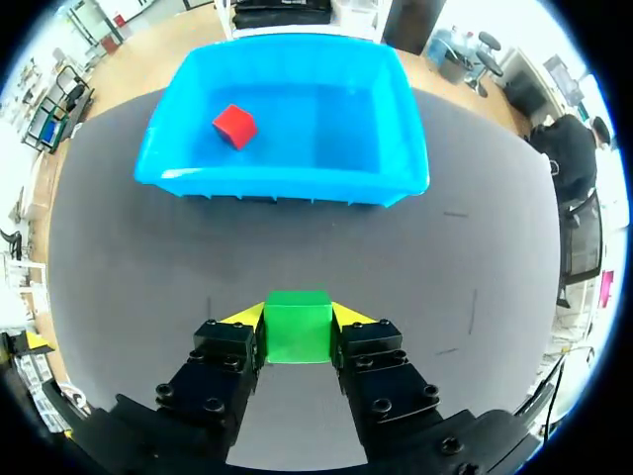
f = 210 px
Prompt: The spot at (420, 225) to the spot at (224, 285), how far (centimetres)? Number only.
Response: 20.6

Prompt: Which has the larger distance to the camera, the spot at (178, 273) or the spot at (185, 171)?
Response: spot at (178, 273)

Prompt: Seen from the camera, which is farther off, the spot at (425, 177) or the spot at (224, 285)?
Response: spot at (224, 285)

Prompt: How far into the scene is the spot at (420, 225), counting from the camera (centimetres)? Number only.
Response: 19.3

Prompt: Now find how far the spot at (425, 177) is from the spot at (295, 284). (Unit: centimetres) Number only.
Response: 14.1

